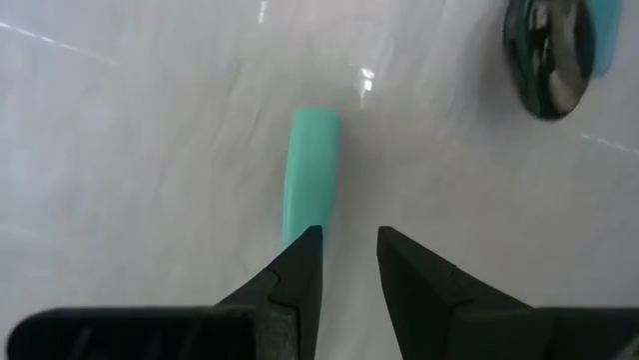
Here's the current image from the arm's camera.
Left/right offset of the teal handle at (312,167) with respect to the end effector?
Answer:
left by 0.014 m
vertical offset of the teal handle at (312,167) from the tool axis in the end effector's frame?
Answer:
up by 0.021 m
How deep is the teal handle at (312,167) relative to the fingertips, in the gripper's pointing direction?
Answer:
0.015 m
